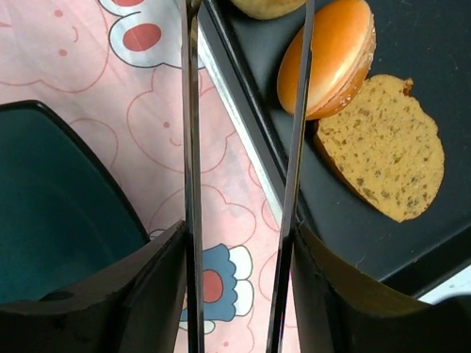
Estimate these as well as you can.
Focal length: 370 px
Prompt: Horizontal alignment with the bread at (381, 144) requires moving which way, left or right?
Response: right

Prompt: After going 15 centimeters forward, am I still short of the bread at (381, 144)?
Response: no

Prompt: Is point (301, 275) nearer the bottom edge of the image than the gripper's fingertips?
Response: yes

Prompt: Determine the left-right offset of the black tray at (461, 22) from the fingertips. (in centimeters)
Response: right 16.5 centimeters

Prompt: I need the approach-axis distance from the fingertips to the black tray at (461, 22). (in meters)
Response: 0.199 meters

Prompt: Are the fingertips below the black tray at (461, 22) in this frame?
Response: yes

